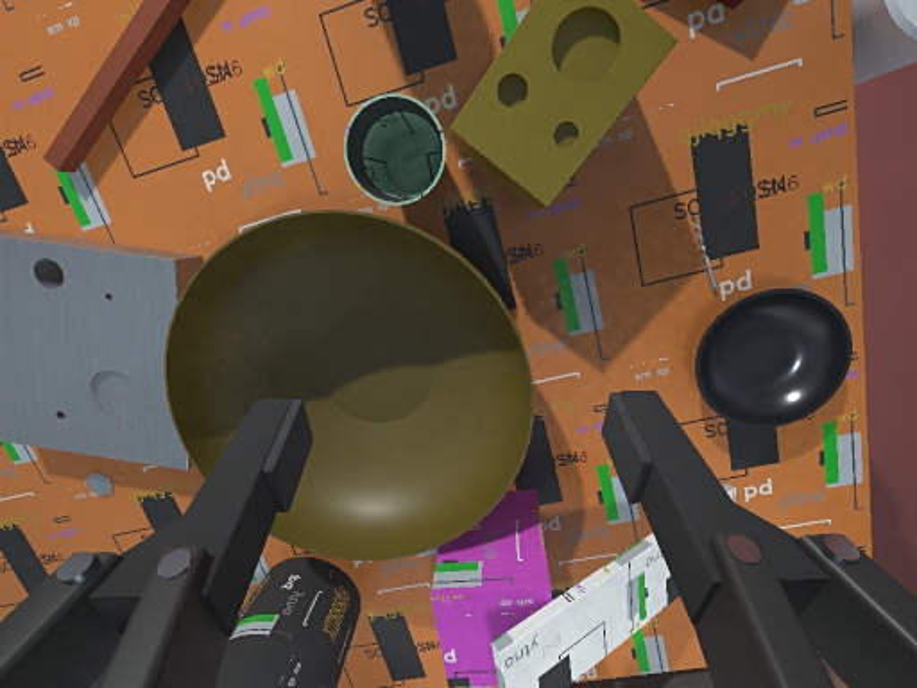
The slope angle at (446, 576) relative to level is 90°.
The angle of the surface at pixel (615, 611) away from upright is 55°.
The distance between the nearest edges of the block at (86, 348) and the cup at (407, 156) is 157 mm.
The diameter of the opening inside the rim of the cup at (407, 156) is 54 mm.
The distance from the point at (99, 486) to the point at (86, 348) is 154 mm.
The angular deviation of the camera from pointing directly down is 17°.
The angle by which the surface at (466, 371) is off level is 26°.
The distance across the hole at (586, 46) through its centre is 34 mm.
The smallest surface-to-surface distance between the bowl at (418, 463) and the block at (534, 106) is 50 mm.
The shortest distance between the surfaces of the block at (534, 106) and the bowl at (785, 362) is 141 mm.
